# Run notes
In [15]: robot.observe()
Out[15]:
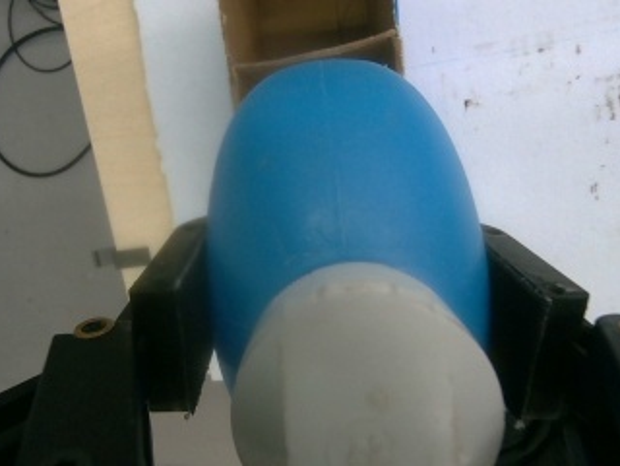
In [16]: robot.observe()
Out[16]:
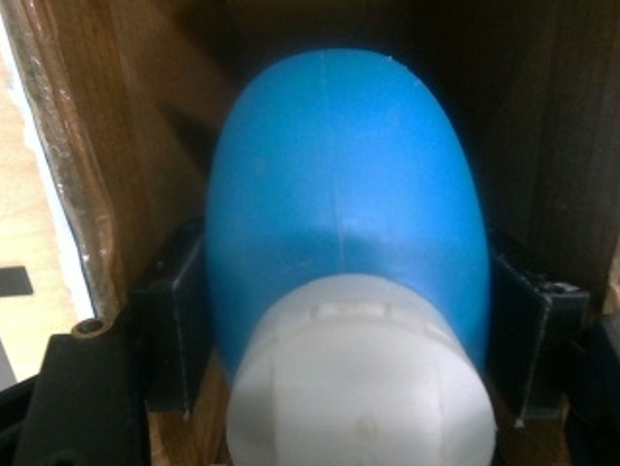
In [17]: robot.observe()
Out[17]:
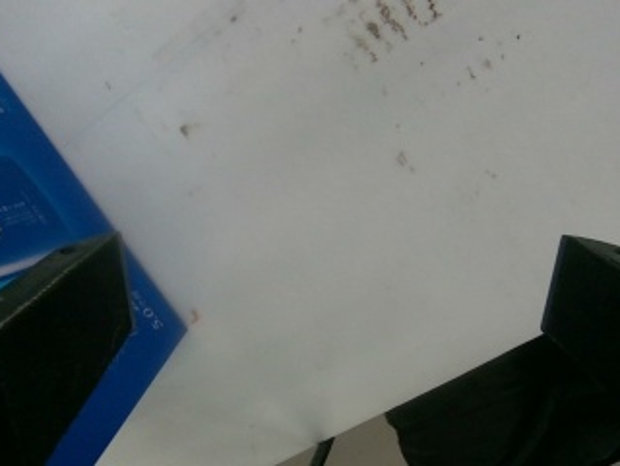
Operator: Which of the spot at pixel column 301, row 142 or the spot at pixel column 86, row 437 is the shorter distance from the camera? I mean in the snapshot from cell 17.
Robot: Pretty sure it's the spot at pixel column 86, row 437.
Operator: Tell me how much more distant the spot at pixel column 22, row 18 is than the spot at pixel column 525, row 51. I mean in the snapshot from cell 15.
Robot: Approximately 68.3 centimeters.
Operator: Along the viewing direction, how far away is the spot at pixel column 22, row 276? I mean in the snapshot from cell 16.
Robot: About 28.8 centimeters.
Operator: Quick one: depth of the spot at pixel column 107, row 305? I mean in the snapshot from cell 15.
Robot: Estimated at 121.6 centimeters.
